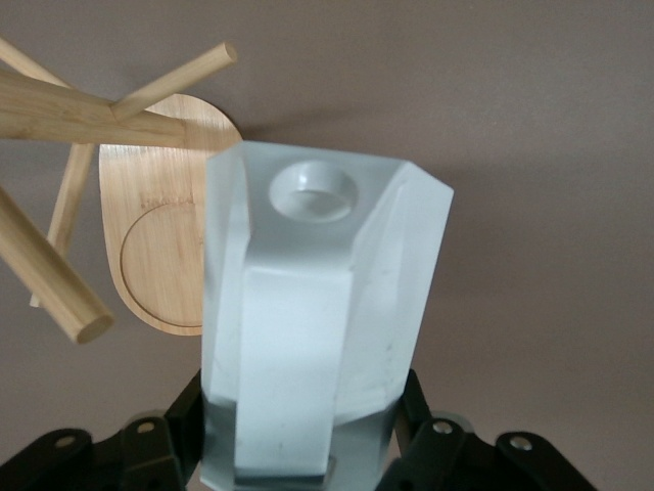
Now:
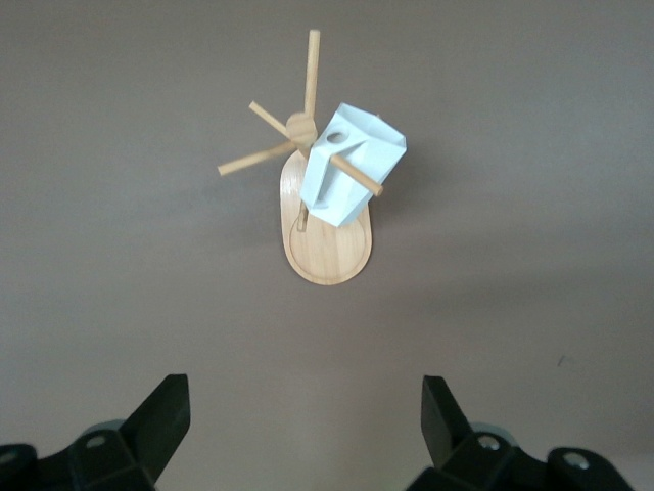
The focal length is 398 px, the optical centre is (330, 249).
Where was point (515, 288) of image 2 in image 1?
[478, 348]
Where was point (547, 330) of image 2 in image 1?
[515, 405]
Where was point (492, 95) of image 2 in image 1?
[479, 37]
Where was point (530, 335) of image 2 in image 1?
[492, 410]
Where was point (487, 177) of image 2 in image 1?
[457, 177]
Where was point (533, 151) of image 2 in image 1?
[533, 141]
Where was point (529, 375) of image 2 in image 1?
hidden
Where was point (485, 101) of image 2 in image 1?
[468, 47]
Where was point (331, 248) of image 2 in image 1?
[193, 277]
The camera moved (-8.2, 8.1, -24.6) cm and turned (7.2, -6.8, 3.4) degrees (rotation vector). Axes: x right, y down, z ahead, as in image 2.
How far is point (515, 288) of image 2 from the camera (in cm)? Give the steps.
In image 1: (478, 348)
Lens distortion: small
With the camera's turn undone = (478, 348) rotated by (-7.2, 6.8, -3.4) degrees = (550, 399)
Disparity in y = 399 - 288 = 111 px
Pixels from centre = 399 - 249 = 150 px
Depth = (focal length * move down - pixels from centre * move ahead) / disparity = (398 * 8.1 - 150 * (-24.6)) / 111 = (3223.8 - (-3690)) / 111 = 6913.8 / 111 = 62.3 cm
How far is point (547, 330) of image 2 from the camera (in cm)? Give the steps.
In image 1: (515, 405)
Lens distortion: small
With the camera's turn undone = (515, 405) rotated by (-7.2, 6.8, -3.4) degrees = (602, 465)
Disparity in y = 465 - 330 = 135 px
Pixels from centre = 465 - 249 = 216 px
Depth = (focal length * move down - pixels from centre * move ahead) / disparity = (398 * 8.1 - 216 * (-24.6)) / 135 = (3223.8 - (-5313.6)) / 135 = 8537.4 / 135 = 63.2 cm
